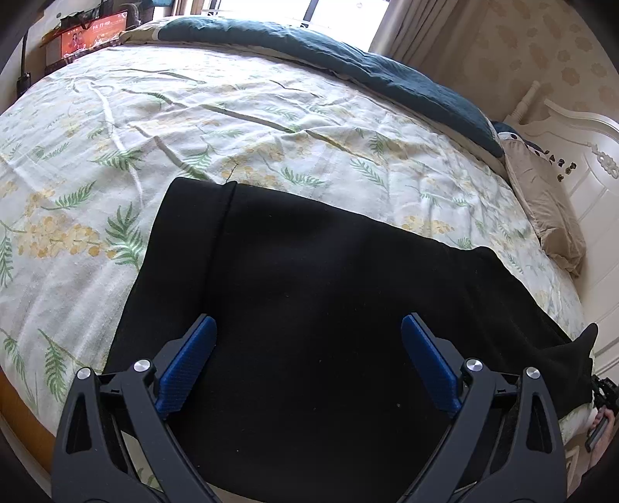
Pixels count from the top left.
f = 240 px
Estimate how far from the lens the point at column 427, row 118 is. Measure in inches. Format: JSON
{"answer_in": 23}
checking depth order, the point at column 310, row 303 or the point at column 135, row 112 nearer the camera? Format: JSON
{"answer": "point at column 310, row 303"}
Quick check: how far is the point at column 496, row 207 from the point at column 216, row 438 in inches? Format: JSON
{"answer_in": 24}
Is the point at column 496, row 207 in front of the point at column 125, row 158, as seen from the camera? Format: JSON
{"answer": false}
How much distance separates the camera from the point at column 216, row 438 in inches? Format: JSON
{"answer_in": 3}
